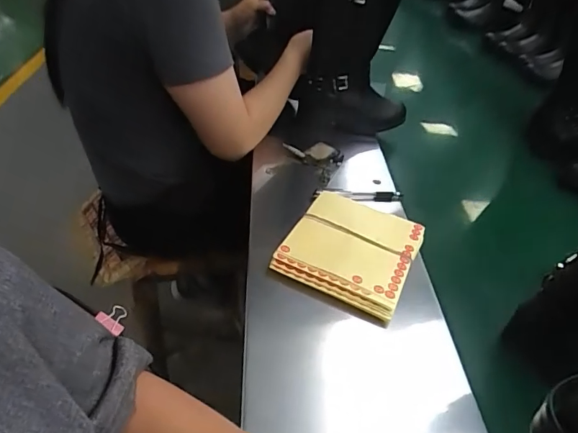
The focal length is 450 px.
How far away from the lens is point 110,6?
639mm

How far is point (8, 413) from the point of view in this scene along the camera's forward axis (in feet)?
0.647

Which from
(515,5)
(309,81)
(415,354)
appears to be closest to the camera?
(309,81)

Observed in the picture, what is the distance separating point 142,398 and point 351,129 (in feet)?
2.390

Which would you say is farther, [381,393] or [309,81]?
[381,393]

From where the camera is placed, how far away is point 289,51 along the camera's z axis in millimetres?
894

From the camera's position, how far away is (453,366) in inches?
38.10

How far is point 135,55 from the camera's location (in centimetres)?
64.8

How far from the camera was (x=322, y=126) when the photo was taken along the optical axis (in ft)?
3.107

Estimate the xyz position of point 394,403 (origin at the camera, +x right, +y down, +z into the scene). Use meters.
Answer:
(0.237, 0.425, 1.020)

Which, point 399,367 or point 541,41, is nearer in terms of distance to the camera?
point 399,367

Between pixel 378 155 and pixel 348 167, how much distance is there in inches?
3.08

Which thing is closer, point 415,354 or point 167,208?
point 167,208

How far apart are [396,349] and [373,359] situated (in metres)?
0.060

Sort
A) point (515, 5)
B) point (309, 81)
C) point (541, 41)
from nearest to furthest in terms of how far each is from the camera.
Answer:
point (309, 81), point (541, 41), point (515, 5)

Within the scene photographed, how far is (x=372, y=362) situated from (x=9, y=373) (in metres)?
0.958

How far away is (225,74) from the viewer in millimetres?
673

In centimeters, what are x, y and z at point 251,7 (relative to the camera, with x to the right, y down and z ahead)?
(-8.1, -44.4, 98.8)

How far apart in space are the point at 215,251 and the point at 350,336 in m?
0.419

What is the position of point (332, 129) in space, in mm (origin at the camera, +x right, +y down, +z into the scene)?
(87, -177, 942)

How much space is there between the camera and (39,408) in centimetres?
20.8

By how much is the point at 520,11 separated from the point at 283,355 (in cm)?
161.6

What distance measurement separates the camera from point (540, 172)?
3.269 feet
